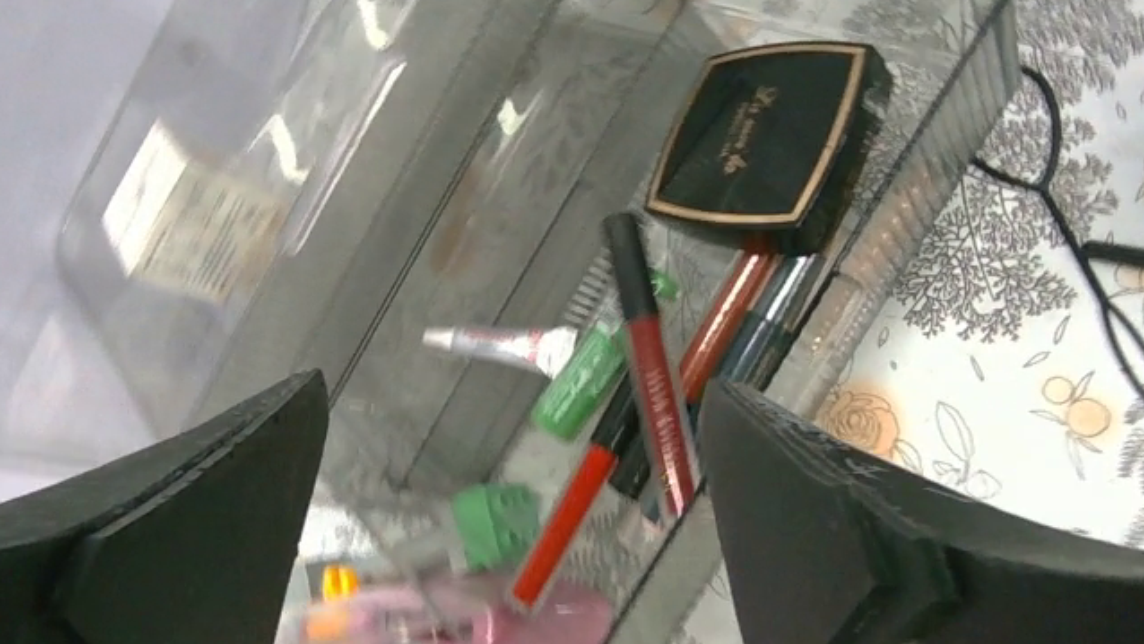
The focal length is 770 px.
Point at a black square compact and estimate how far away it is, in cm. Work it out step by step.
Position in the image: (768, 135)
Edge pixels: (729, 245), (808, 43)
Apparent span = sqrt((808 - 729)^2 + (245 - 43)^2) = 217 px
Physical span: about 6.8 cm
Distance from the camera = focal length * physical span / apparent span = 770 * 6.8 / 217 = 24.1 cm
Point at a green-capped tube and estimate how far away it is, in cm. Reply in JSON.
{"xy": [576, 377], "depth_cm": 26.9}
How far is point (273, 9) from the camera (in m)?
0.651
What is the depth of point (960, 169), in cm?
23.5
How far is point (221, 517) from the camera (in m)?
0.102
